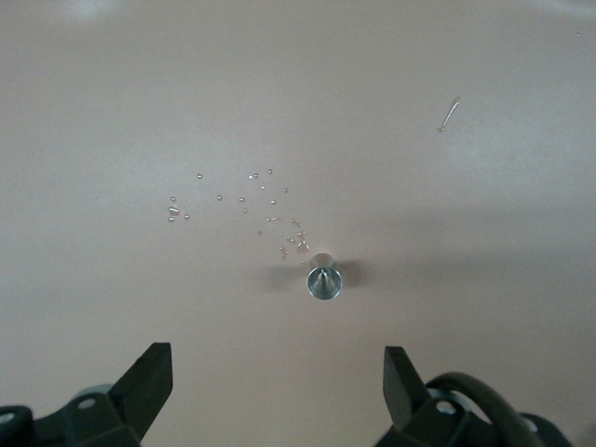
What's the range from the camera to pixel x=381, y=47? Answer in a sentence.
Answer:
From where the picture was taken, pixel x=381, y=47 is about 569 mm away.
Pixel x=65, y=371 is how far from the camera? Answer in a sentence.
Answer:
In this image, the depth of pixel x=65, y=371 is roughly 640 mm.
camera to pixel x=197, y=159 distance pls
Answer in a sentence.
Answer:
Pixel x=197, y=159 lies at roughly 595 mm from the camera.
